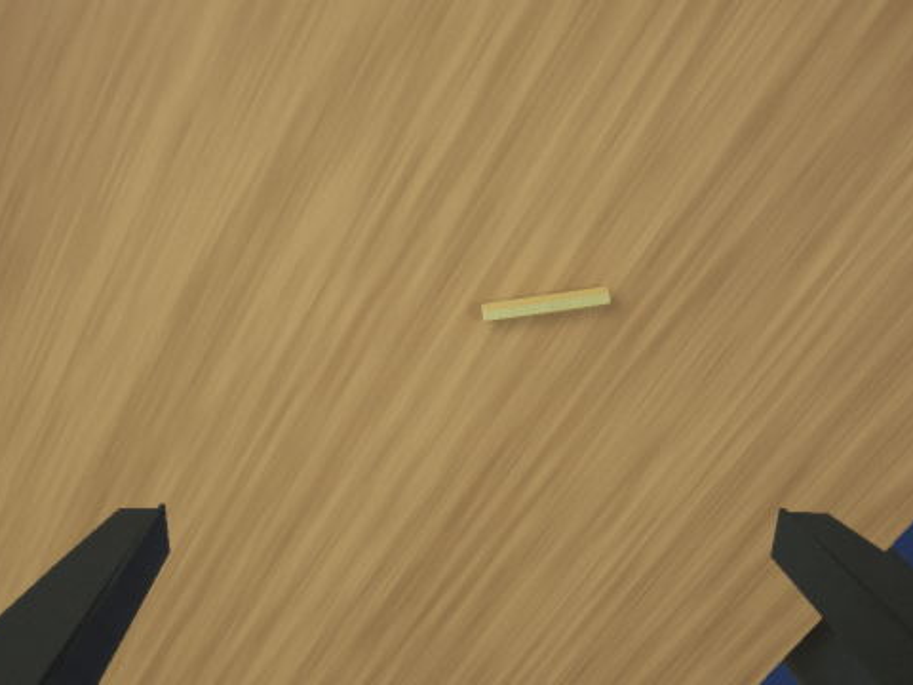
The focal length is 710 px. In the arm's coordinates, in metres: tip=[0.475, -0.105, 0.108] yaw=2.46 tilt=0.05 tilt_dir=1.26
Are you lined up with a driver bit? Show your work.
Driver bit: pixel (544, 305)
Where the gripper would land: (420, 255)
Offset right in the picture: about 0.047 m
Offset up in the picture: about -0.018 m
Picture right, in the arm's axes = (cos(yaw), sin(yaw)) = (cos(2.46), sin(2.46)) = (-0.777, 0.630)
Picture up, in the arm's axes = (-sin(yaw), cos(yaw)) = (-0.630, -0.777)
Move = offset right * picture right + offset up * picture up = 0.047 * (-0.777, 0.630) + (-0.018) * (-0.630, -0.777) = (-0.025, 0.044) m
New position = tip + move = (0.475, -0.105) + (-0.025, 0.044) = (0.450, -0.061) m
Length of the move = sqrt((-0.025)^2 + 0.044^2) = 0.051 m
Lined up (within 0.02 m)? 0.051 >= 0.02, so no
